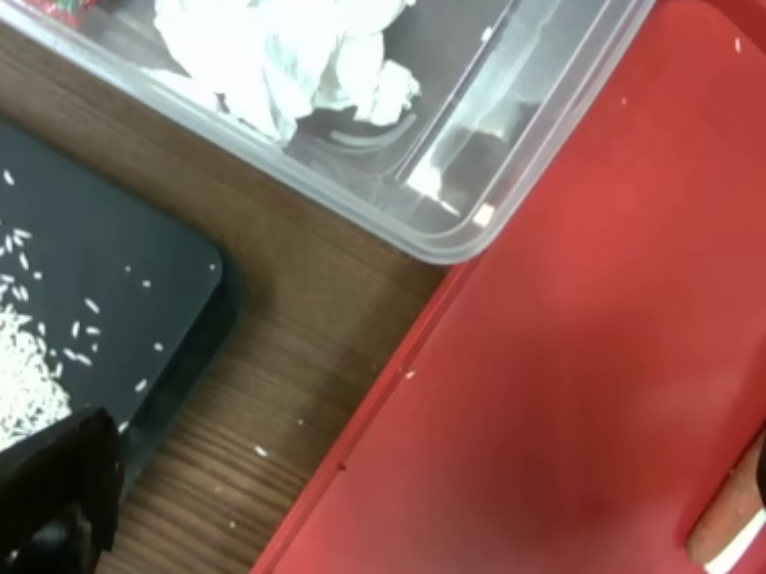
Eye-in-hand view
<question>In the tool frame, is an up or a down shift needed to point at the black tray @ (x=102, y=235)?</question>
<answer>Down</answer>
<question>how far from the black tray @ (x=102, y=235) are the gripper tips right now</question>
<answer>Roughly 0.228 m</answer>
